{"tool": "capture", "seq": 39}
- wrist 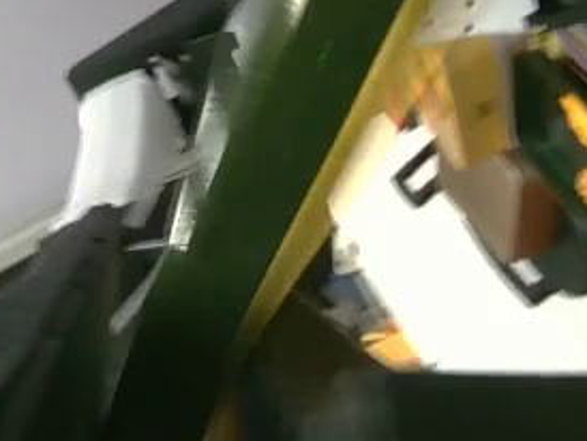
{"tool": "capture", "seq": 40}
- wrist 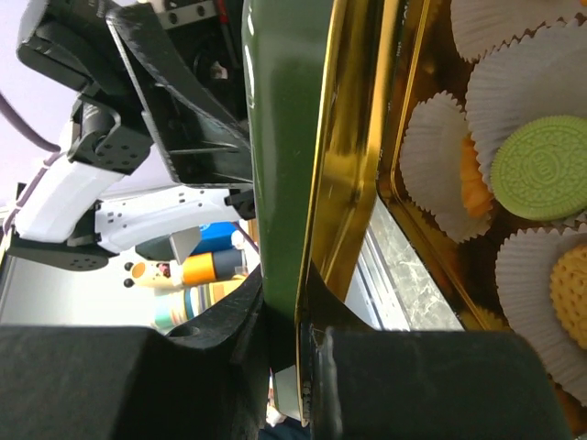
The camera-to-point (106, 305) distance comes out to 110.3 inches.
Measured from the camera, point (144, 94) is 7.8 inches away.
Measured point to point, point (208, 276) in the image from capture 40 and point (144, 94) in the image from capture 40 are 110.7 inches apart.
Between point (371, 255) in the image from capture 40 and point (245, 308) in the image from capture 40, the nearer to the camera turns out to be point (245, 308) in the image from capture 40.
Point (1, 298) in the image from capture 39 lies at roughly 3.8 inches from the camera.
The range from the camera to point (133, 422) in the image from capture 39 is 4.1 inches.
